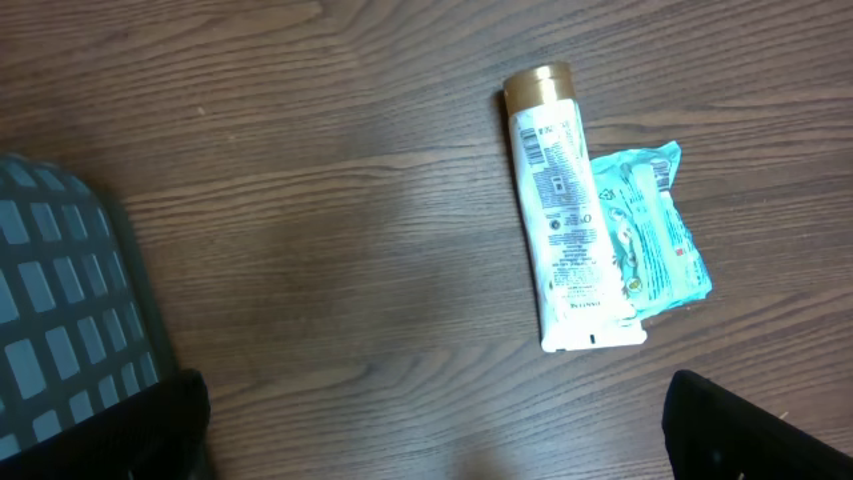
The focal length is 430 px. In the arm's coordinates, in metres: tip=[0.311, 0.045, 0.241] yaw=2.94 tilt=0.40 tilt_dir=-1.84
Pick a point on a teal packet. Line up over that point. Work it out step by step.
Teal packet: pixel (659, 259)
Where the gripper would land: (418, 266)
Offset right in the image: about 0.178 m
Offset up in the image: about 0.010 m
Image right, in the arm's axes = (cos(yaw), sin(yaw)) = (cos(2.94), sin(2.94)) = (-0.980, 0.200)
Image up, in the arm's axes = (-sin(yaw), cos(yaw)) = (-0.200, -0.980)
Move = offset right * image right + offset up * image up = 0.178 * (-0.980, 0.200) + 0.010 * (-0.200, -0.980) = (-0.176, 0.026) m
New position = tip + move = (0.311, 0.045) + (-0.176, 0.026) = (0.135, 0.071) m
Length of the move = sqrt((-0.176)^2 + 0.026^2) = 0.178 m
Lined up before moving (within 0.02 m)? 0.178 >= 0.02, so no
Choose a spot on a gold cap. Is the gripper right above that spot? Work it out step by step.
Gold cap: pixel (540, 86)
Where the gripper would land: (418, 266)
Offset right in the image: about 0.082 m
Offset up in the image: about 0.129 m
Image right, in the arm's axes = (cos(yaw), sin(yaw)) = (cos(2.94), sin(2.94)) = (-0.980, 0.200)
Image up, in the arm's axes = (-sin(yaw), cos(yaw)) = (-0.200, -0.980)
Move = offset right * image right + offset up * image up = 0.082 * (-0.980, 0.200) + 0.129 * (-0.200, -0.980) = (-0.106, -0.110) m
New position = tip + move = (0.311, 0.045) + (-0.106, -0.110) = (0.205, -0.065) m
Length of the move = sqrt((-0.106)^2 + (-0.110)^2) = 0.153 m
Lined up (within 0.02 m)? 0.153 >= 0.02, so no
